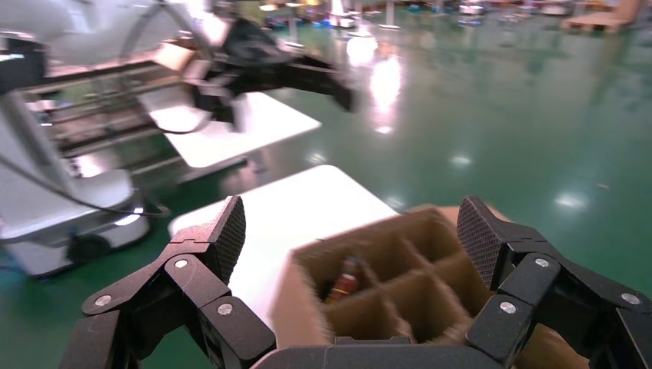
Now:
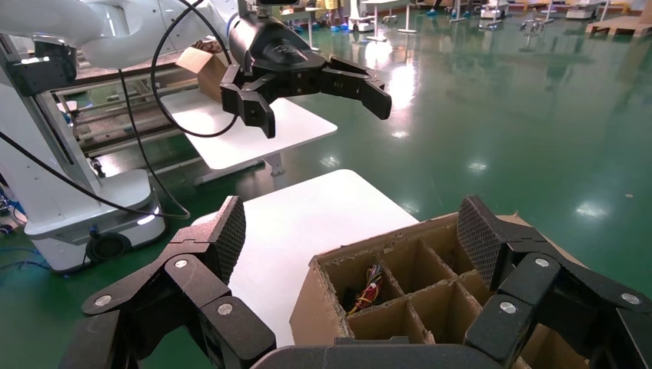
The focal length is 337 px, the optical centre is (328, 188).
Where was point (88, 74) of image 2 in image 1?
[60, 72]
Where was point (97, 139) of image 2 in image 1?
[73, 139]
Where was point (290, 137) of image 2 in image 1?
[271, 133]
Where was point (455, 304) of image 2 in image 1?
[431, 294]
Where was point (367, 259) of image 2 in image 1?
[345, 252]
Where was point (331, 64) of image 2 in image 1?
[302, 59]
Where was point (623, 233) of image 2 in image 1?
[598, 222]
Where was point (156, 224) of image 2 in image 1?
[139, 225]
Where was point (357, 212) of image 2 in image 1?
[340, 207]
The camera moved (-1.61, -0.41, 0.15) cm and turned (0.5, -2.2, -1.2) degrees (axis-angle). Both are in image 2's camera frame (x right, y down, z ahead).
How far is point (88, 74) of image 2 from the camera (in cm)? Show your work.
Same point in image 1: (60, 72)
Lens distortion: small
Without the rotation = (60, 72) rotated by (-0.5, 2.2, 1.2) degrees = (84, 73)
Parallax in x = 84 − 88 = -4 px, too small to triangulate
Depth ≈ 193.0 cm
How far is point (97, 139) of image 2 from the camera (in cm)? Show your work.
Same point in image 1: (73, 139)
Lens distortion: small
Without the rotation = (73, 139) rotated by (-0.5, 2.2, 1.2) degrees = (94, 138)
Parallax in x = 94 − 97 = -3 px, too small to triangulate
Depth ≈ 214.4 cm
